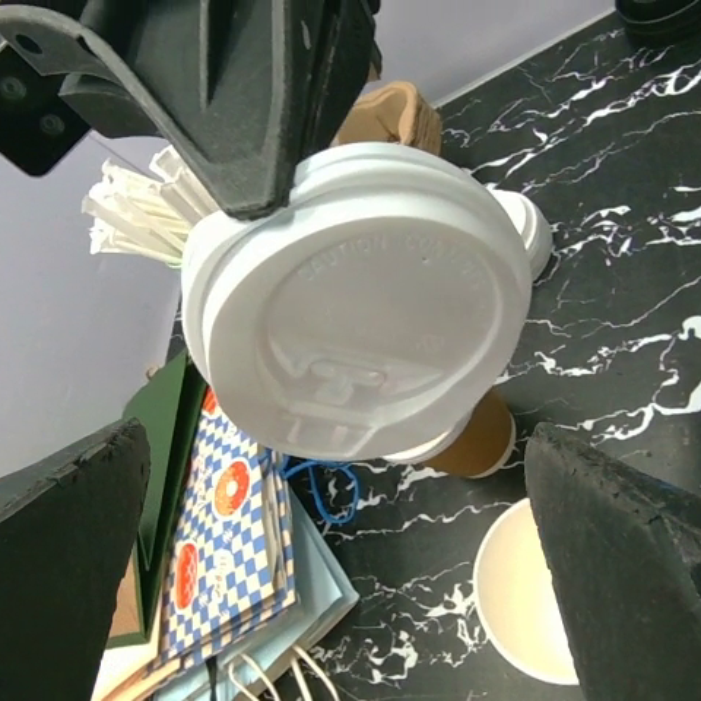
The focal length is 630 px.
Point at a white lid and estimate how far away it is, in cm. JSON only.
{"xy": [355, 298], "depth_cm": 14.3}
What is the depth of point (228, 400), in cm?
15.5
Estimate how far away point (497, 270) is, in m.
0.141
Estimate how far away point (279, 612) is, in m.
0.433
